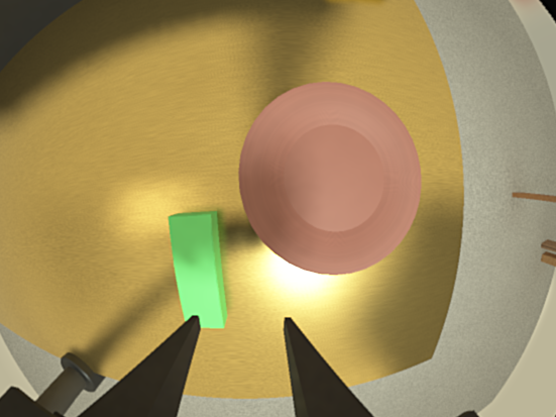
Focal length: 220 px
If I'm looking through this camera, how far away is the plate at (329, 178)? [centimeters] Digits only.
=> 19.6
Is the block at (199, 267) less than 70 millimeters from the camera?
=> No
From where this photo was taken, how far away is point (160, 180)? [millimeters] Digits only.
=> 190
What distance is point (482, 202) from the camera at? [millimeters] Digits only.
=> 1047
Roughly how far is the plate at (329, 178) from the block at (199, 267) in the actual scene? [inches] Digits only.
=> 5.5
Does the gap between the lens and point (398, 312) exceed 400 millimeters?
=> No
